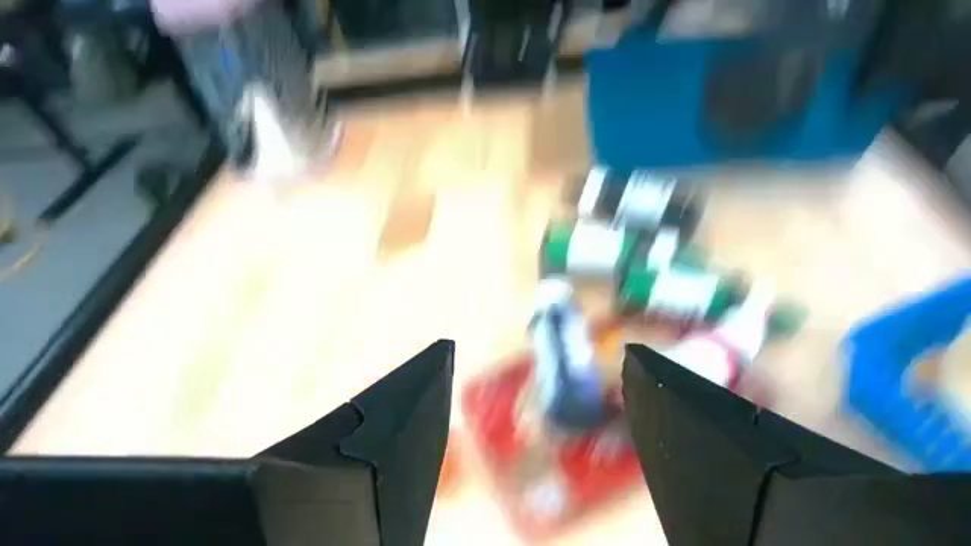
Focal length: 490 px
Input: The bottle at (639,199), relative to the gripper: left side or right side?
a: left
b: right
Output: b
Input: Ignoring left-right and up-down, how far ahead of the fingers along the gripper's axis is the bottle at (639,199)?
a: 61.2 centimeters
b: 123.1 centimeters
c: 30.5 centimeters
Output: c
